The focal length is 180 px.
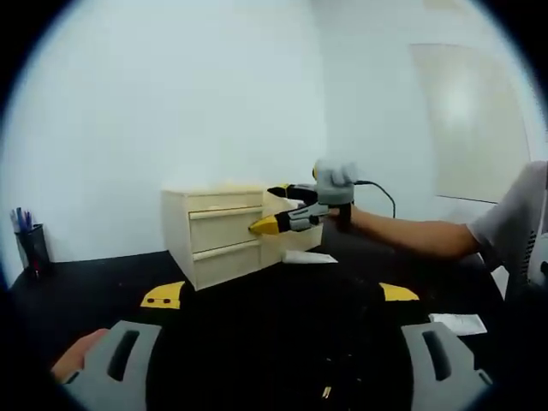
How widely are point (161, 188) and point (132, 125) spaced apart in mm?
174

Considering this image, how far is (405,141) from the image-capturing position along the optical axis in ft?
1.958

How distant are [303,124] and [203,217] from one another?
64.3 centimetres

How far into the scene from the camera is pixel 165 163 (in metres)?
0.363

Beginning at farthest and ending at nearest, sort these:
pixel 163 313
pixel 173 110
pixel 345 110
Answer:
pixel 345 110, pixel 173 110, pixel 163 313

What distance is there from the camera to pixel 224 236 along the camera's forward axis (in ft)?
0.871

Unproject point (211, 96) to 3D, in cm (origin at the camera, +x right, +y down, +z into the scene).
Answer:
(-18.3, -30.6, 41.6)

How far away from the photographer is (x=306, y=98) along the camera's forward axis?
2.366 ft

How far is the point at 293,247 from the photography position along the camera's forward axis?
15.31 inches

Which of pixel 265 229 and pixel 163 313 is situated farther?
pixel 265 229

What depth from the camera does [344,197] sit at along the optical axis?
0.942 ft

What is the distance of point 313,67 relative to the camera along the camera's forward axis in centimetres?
74.2

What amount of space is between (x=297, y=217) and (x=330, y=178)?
0.271 ft

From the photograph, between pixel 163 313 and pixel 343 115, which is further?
pixel 343 115

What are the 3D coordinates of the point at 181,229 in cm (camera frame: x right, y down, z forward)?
(-14.9, 3.6, 25.1)

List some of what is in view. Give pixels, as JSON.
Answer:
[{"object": "black table", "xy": [94, 291]}]

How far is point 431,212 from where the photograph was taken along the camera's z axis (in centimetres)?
54.5

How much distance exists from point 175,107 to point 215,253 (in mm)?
369
